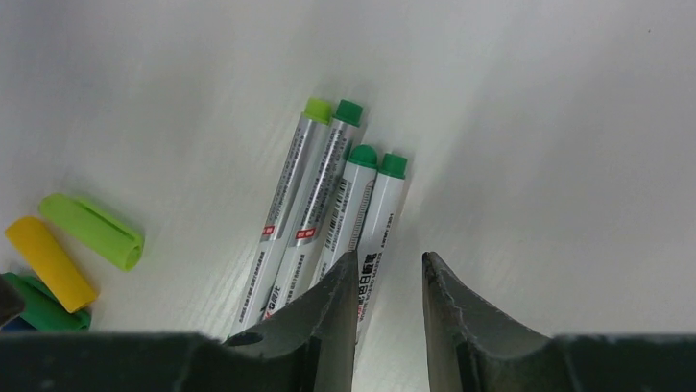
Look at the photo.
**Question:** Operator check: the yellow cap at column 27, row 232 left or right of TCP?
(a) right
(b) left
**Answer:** b

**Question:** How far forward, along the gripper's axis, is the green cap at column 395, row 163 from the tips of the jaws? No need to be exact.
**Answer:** 1 inch

